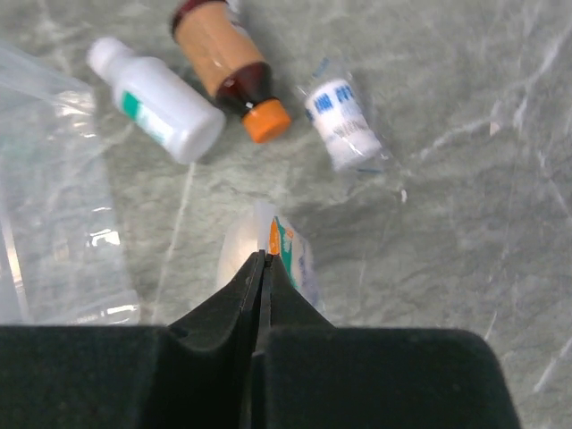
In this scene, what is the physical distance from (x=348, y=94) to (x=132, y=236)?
0.193 metres

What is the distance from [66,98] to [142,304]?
0.577 feet

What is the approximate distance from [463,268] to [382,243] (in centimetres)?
5.6

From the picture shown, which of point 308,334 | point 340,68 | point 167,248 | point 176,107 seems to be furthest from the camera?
point 167,248

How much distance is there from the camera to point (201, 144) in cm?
26.8

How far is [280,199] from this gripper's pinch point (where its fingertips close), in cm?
13.7

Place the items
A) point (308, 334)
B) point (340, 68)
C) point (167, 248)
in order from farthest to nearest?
point (167, 248), point (340, 68), point (308, 334)

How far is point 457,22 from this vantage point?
263 millimetres

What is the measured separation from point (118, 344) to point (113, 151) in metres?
0.303

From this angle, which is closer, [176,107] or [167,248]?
[176,107]

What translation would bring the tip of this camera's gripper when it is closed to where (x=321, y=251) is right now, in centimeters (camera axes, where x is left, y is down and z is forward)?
(-3.4, 0.9, 13.0)

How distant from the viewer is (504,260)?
26.1 centimetres

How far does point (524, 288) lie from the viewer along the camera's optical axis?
26.0 cm

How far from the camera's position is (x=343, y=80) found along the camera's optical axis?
24.8 centimetres

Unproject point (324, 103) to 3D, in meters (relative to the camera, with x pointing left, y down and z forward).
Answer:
(-0.025, -0.070, 0.246)

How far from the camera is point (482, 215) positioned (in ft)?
0.863

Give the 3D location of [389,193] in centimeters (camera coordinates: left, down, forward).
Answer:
(-7.2, -1.5, 27.2)

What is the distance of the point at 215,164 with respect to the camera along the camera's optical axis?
0.290 meters

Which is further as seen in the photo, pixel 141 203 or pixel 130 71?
pixel 141 203

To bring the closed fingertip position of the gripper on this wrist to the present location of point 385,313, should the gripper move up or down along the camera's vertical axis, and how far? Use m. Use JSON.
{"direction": "down", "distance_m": 0.051}

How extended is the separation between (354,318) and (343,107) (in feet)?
0.477

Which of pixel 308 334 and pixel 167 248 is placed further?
pixel 167 248

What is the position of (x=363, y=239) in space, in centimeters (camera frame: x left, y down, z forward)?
(-5.5, 1.7, 27.5)

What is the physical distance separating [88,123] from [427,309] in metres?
0.293

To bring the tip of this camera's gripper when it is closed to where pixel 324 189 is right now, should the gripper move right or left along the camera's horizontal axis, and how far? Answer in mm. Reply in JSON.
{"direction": "right", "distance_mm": 36}

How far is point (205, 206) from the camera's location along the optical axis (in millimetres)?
292

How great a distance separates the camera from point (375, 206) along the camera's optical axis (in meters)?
0.273
